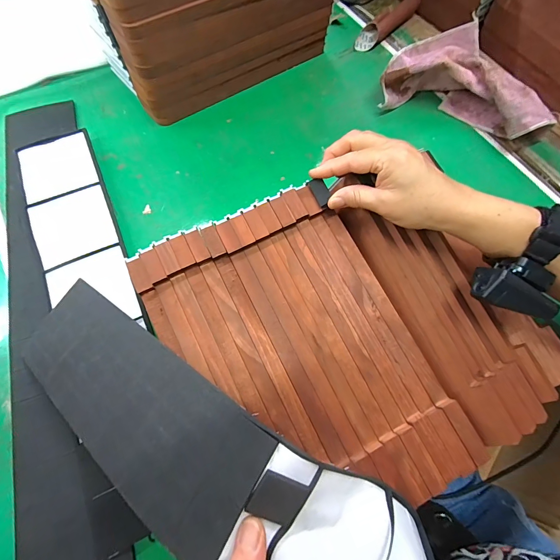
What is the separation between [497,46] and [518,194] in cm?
24.0

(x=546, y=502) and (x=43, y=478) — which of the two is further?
(x=546, y=502)

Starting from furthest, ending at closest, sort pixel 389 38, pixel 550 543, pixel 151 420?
pixel 389 38, pixel 550 543, pixel 151 420

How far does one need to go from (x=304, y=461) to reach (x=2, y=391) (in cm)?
32.7

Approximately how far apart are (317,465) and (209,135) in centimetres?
42.9

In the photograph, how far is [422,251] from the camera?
337 mm

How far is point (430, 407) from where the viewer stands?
0.952ft

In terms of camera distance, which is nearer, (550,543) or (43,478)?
(43,478)

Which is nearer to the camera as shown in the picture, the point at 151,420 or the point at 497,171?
the point at 151,420

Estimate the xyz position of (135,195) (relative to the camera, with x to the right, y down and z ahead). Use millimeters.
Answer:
(-193, -112, 424)

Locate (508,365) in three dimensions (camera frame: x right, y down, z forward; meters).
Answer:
(0.211, 0.078, 0.299)

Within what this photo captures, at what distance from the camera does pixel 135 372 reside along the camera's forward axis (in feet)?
0.90

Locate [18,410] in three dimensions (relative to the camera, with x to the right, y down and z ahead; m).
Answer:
(-0.262, 0.131, 0.326)

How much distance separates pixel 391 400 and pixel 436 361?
0.06 meters

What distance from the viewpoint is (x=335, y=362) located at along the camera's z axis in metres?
0.30

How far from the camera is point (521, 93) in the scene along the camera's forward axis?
404 mm

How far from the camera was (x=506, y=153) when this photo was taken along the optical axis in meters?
0.45

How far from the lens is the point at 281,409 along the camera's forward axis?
0.29 meters

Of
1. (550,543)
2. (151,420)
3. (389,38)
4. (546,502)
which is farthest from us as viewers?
(546,502)

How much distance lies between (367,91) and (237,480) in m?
0.53

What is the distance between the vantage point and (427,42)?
48.3 centimetres

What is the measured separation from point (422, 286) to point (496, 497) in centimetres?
30.7

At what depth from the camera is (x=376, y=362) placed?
30.0 cm
